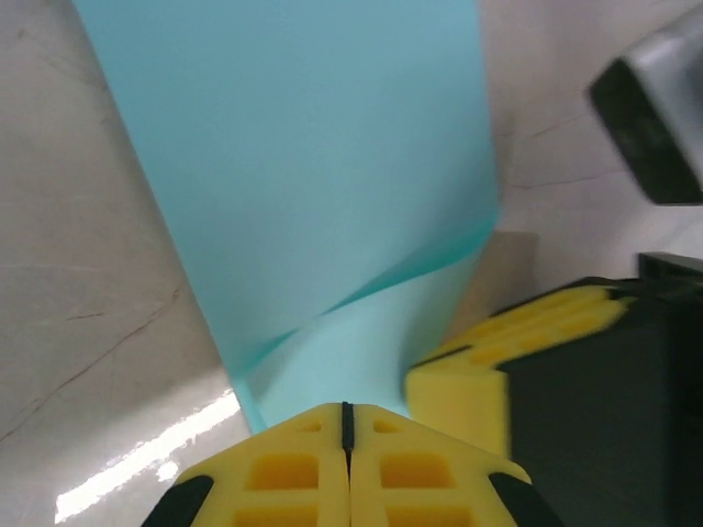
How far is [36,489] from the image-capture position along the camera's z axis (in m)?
0.09

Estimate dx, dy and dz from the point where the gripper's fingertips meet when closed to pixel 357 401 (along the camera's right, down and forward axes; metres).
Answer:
(0.003, 0.006, 0.039)

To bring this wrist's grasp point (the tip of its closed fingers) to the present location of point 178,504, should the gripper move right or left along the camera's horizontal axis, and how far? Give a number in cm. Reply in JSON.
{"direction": "left", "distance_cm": 2.3}

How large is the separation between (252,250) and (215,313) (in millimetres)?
18

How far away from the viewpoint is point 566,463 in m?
0.10

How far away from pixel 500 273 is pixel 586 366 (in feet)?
0.20

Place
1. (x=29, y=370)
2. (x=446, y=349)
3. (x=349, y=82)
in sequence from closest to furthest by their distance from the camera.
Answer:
(x=29, y=370)
(x=349, y=82)
(x=446, y=349)

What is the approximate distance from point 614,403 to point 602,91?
3.43 inches

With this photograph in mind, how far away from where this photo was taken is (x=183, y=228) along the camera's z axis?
0.10 m

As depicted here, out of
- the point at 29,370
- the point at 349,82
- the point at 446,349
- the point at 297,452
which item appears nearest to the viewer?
the point at 297,452

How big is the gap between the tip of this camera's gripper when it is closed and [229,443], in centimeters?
4.0

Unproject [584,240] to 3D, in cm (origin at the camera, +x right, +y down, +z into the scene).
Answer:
(9.6, -1.0, 17.1)

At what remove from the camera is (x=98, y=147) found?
0.289 ft

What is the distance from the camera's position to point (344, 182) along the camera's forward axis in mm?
116

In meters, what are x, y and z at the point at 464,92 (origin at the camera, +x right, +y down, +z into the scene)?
(0.036, -0.052, 0.130)

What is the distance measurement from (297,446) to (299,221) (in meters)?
0.06

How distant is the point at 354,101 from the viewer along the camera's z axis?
0.11 metres

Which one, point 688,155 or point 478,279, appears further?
point 478,279

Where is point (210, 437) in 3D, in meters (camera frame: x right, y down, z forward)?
(-0.035, 0.045, 0.111)

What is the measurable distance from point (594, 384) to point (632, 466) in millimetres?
20

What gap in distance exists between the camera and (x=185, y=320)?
10.3 cm

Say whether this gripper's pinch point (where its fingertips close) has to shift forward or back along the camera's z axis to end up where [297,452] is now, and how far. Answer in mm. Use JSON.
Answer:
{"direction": "back", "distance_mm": 23}

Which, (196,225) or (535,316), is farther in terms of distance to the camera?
(535,316)

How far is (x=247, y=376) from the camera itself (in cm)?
11.3

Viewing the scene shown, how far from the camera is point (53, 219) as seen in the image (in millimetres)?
87
